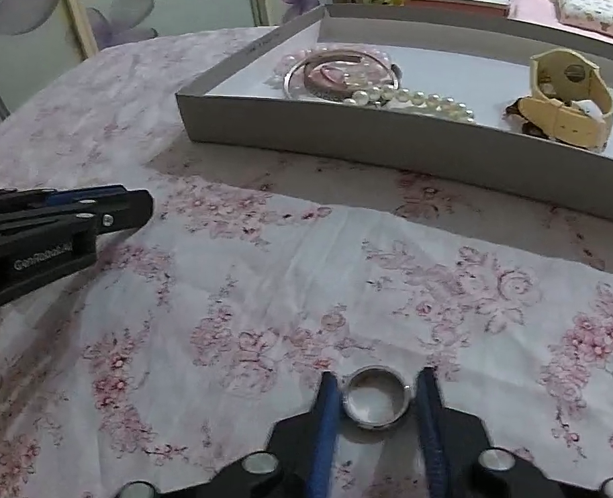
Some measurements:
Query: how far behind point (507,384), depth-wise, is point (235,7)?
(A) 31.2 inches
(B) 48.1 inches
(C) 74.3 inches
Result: (B) 48.1 inches
